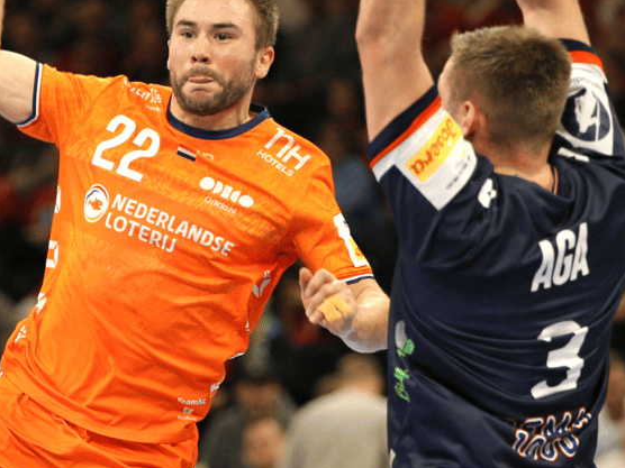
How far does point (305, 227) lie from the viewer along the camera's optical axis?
11.3m

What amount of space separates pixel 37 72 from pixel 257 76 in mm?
829

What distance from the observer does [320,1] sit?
3032cm

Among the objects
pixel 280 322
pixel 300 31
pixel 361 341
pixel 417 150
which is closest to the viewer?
pixel 417 150

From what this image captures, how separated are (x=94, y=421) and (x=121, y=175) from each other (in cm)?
93

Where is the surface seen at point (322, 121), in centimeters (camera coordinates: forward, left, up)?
(2658, -8, 94)

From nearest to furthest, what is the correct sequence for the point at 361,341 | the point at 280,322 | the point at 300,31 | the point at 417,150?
the point at 417,150, the point at 361,341, the point at 280,322, the point at 300,31

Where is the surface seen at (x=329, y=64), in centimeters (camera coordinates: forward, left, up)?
(2901, -16, 155)

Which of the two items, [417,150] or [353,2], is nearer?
[417,150]

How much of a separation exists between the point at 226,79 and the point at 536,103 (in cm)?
262

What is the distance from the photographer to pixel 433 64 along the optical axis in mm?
25594

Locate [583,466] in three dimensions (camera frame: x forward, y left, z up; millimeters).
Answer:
(9294, -789, -677)

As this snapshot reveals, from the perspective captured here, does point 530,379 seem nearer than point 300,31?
Yes

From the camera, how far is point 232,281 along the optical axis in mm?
11192

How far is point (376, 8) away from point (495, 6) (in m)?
18.6

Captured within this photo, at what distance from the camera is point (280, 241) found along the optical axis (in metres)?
11.3

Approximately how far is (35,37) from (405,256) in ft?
79.5

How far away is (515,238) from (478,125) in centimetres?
57

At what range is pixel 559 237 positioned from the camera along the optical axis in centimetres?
883

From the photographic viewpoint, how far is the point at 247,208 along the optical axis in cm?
1120

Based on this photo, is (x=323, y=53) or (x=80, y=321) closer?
(x=80, y=321)

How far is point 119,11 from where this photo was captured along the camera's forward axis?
34036 millimetres

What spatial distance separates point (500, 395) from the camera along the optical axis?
29.3ft
